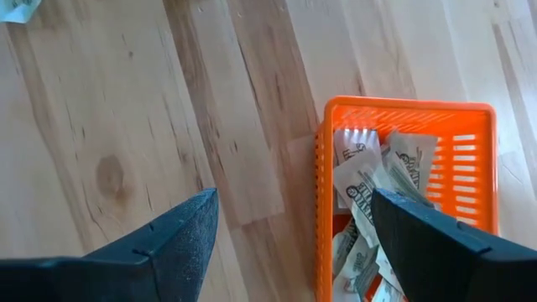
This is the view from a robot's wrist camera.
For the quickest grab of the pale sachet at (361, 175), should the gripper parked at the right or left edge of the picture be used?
Right.
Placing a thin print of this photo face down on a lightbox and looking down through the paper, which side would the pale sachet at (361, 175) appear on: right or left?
Left.
